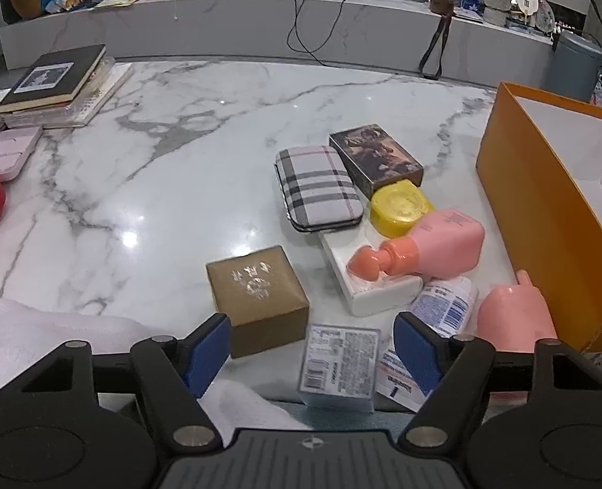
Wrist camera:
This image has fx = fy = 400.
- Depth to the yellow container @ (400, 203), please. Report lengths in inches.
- 12 inches.
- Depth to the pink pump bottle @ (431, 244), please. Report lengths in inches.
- 11 inches.
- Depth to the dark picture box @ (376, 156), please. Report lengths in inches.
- 14 inches.
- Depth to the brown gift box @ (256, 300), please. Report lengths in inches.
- 10 inches.
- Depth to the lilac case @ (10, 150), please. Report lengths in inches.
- 17 inches.
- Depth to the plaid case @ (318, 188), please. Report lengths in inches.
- 13 inches.
